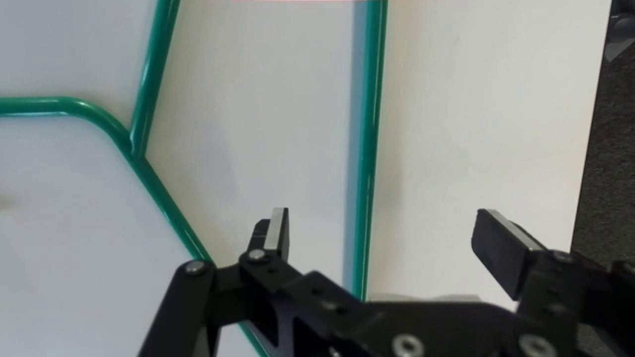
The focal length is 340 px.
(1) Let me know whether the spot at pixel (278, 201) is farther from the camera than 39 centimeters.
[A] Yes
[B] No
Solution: [B]
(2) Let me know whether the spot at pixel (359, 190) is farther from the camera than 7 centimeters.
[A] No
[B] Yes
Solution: [B]
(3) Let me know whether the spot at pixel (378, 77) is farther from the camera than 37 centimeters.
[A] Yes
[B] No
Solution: [B]
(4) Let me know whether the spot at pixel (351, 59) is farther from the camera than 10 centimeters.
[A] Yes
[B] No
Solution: [A]
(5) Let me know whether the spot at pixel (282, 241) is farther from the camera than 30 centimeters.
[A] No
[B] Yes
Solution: [A]
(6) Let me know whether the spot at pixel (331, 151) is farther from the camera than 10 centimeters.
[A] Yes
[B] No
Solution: [A]
